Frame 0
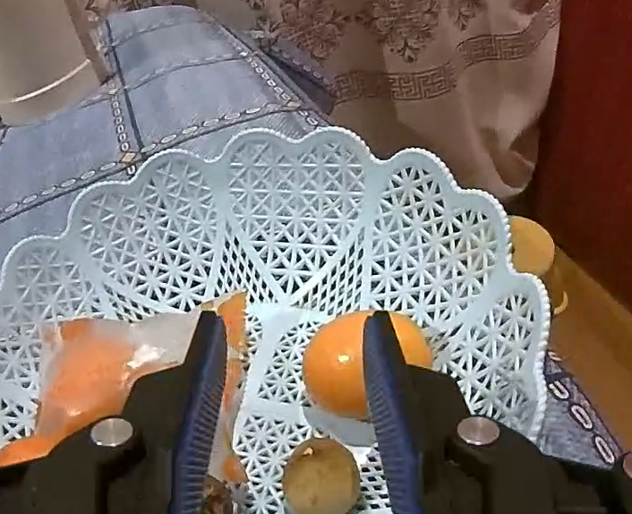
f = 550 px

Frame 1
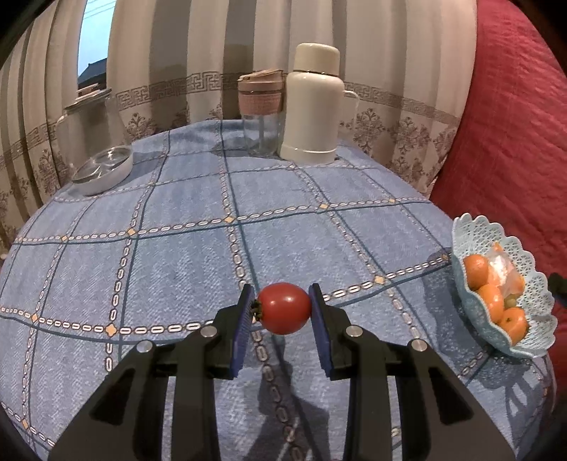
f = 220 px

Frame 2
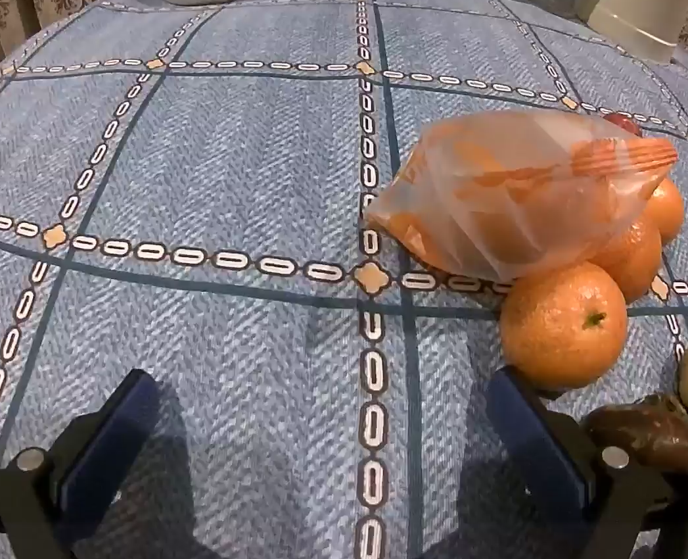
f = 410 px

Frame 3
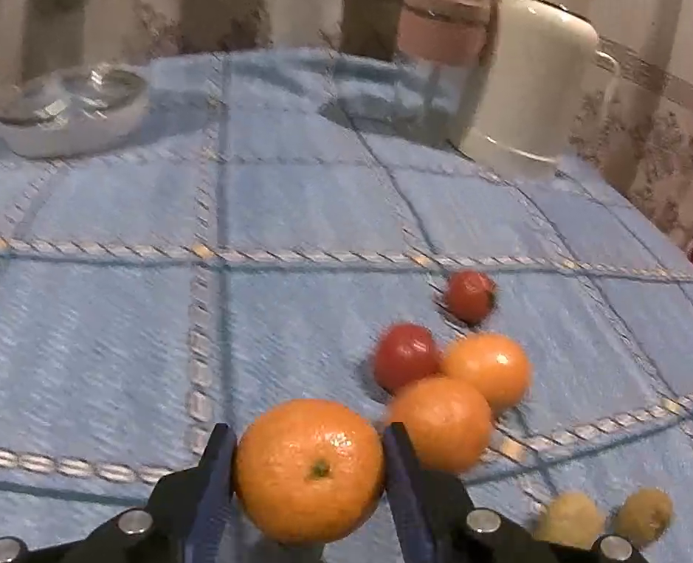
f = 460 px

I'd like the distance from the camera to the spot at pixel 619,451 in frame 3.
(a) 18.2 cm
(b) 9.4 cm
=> (a) 18.2 cm
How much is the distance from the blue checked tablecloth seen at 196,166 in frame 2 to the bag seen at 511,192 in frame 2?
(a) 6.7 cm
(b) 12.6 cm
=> (b) 12.6 cm
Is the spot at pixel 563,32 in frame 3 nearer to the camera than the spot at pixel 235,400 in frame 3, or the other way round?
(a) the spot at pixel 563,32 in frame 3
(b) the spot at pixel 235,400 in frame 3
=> (b) the spot at pixel 235,400 in frame 3
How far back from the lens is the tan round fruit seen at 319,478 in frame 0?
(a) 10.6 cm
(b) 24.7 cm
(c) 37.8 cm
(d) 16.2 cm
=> (d) 16.2 cm
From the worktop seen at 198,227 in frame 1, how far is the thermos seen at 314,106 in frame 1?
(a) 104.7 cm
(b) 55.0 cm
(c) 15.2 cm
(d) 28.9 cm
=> (d) 28.9 cm
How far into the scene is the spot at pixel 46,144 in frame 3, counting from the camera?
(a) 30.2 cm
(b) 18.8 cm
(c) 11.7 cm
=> (a) 30.2 cm
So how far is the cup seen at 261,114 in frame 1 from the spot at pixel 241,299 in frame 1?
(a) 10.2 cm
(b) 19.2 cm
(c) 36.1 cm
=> (c) 36.1 cm
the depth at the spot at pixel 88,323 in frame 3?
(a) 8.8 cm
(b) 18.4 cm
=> (b) 18.4 cm
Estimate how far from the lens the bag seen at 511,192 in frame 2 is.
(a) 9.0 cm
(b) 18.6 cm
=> (a) 9.0 cm
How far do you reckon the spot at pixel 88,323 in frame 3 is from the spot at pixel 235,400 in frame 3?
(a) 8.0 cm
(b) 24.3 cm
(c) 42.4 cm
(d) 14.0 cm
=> (a) 8.0 cm
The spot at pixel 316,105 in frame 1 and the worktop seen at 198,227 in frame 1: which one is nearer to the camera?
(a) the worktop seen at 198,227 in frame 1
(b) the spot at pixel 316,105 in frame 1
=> (a) the worktop seen at 198,227 in frame 1
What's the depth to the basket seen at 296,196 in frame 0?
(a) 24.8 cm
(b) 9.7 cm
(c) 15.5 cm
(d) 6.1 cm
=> (a) 24.8 cm
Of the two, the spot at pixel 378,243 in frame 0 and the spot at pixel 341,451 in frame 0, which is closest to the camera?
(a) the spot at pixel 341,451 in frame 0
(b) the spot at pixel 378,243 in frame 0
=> (a) the spot at pixel 341,451 in frame 0
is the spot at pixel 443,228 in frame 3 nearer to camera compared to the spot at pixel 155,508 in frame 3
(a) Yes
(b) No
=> (b) No
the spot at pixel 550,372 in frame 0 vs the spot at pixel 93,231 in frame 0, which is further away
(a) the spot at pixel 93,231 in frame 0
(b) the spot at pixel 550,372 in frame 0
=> (a) the spot at pixel 93,231 in frame 0
